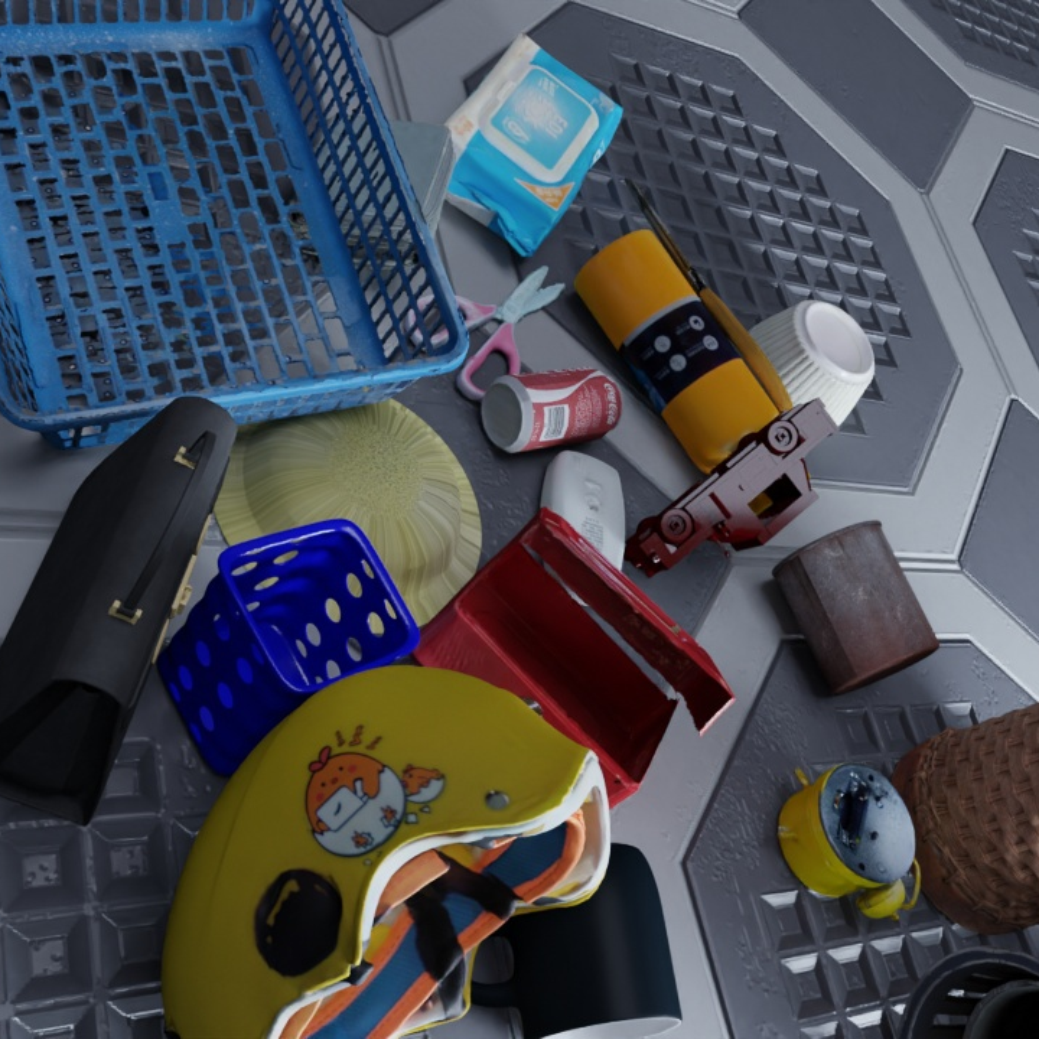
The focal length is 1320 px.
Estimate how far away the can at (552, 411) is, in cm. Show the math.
Edge pixels: (480, 417), (623, 404)
Real span parallel to the image plane: about 10.2 cm
Span in pixels = sqrt((623 - 480)^2 + (417 - 404)^2) = 144 px
Distance from the camera = focal length * real span / span in pixels = 1320 * 10.2 / 144 = 93.5 cm
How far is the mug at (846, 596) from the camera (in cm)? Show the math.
Edge pixels: (819, 537), (887, 676)
Real span parallel to the image plane: about 11.7 cm
Span in pixels = sqrt((887 - 819)^2 + (676 - 537)^2) = 155 px
Distance from the camera = focal length * real span / span in pixels = 1320 * 11.7 / 155 = 99.6 cm
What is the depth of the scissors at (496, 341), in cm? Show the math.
Edge pixels: (545, 266), (470, 400)
Real span parallel to the image plane: about 11.4 cm
Span in pixels = sqrt((545 - 470)^2 + (400 - 266)^2) = 154 px
Distance from the camera = focal length * real span / span in pixels = 1320 * 11.4 / 154 = 97.7 cm
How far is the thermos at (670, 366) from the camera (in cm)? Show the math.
Edge pixels: (608, 243), (748, 437)
Real span parallel to the image plane: about 18.5 cm
Span in pixels = sqrt((748 - 608)^2 + (437 - 243)^2) = 239 px
Distance from the camera = focal length * real span / span in pixels = 1320 * 18.5 / 239 = 102.2 cm
